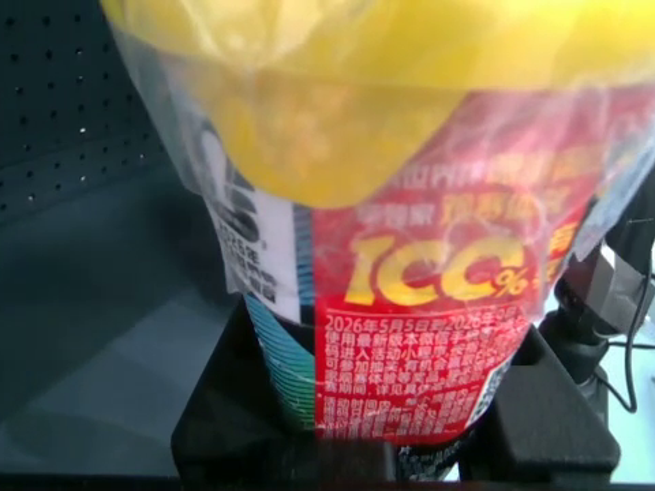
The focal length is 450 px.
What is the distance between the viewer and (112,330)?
331mm

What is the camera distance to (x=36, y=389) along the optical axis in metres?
0.28

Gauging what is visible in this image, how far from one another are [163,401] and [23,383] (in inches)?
3.37

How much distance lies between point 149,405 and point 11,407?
0.08m

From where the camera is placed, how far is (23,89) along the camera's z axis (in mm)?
331

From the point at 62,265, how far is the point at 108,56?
0.18m

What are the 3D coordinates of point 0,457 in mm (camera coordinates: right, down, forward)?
(-182, 118, 247)

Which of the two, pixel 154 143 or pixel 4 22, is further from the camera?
pixel 154 143

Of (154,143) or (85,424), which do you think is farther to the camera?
(154,143)

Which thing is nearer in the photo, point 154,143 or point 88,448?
point 88,448

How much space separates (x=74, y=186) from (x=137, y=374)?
20.4 centimetres

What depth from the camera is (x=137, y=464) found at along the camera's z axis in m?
0.27

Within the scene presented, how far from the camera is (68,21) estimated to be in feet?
1.09

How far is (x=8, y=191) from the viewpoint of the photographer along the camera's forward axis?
1.187ft

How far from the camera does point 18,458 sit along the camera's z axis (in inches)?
9.81

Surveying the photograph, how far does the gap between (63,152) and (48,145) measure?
0.02 m

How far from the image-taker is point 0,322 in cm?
30.5

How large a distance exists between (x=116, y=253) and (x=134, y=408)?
149 mm

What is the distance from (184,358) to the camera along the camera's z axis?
335 millimetres

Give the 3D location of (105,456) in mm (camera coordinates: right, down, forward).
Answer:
(-133, 126, 266)

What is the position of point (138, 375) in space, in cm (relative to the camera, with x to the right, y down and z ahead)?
(-13.2, 9.1, 31.2)
